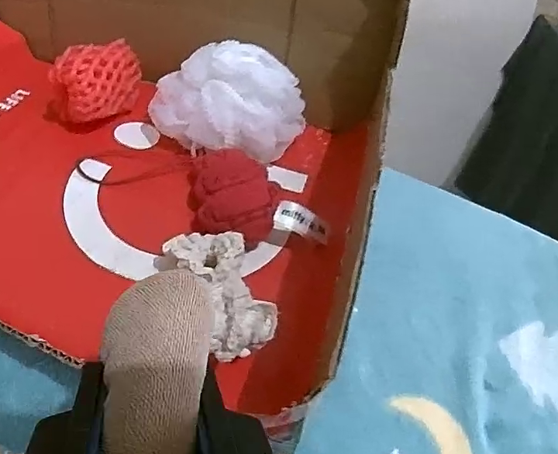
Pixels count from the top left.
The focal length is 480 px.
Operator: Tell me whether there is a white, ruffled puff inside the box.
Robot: Yes, a white ruffled puff sits near the back of the box.
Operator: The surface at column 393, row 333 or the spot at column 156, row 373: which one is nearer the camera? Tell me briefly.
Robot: The spot at column 156, row 373, it seems.
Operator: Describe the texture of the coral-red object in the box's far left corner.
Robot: It has an open, net-like mesh texture full of small holes.
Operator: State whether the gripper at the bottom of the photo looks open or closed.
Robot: It looks closed, but it's hard to be sure.
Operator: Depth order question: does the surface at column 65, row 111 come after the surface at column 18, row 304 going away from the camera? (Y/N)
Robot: Y
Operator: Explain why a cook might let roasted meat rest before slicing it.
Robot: Resting helps the meat hold on to its juices when it is cut.
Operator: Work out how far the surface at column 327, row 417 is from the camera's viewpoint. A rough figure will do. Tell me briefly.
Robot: Roughly 20 centimetres from the viewpoint.
